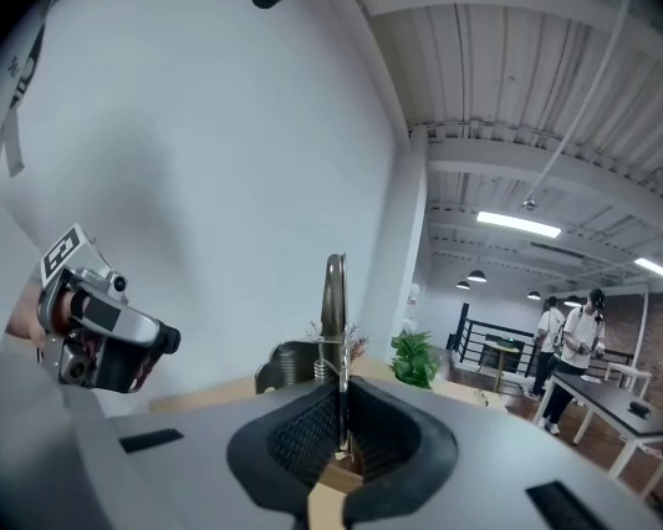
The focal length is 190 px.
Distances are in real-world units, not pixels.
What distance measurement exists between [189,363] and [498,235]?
444.1 centimetres

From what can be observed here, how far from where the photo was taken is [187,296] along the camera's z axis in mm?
441

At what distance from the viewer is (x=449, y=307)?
393.2cm

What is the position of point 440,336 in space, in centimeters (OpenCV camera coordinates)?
(258.6, 167.5, 382.0)

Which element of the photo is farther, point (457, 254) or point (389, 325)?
point (457, 254)

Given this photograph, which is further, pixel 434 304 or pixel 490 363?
pixel 434 304

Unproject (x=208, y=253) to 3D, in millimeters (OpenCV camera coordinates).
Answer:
(-341, -38, 483)

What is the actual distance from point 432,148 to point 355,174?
1.308 metres

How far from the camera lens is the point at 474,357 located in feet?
9.340

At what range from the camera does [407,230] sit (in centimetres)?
149.9

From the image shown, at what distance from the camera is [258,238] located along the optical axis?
615 millimetres

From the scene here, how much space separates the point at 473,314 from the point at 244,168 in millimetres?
4906

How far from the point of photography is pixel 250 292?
24.24 inches

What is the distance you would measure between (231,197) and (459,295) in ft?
15.805

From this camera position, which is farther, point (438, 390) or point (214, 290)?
point (438, 390)

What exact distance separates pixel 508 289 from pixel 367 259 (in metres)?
4.202

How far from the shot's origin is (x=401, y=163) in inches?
62.83

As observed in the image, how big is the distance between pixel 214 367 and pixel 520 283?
533.9 centimetres

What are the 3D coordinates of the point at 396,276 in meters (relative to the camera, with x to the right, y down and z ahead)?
(0.527, 0.092, 1.480)

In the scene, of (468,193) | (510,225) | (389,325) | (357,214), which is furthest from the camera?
(468,193)

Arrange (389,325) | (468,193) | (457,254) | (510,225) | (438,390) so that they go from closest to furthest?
(438,390)
(389,325)
(510,225)
(468,193)
(457,254)

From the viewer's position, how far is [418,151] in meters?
1.562

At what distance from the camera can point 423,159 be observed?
153.7 centimetres
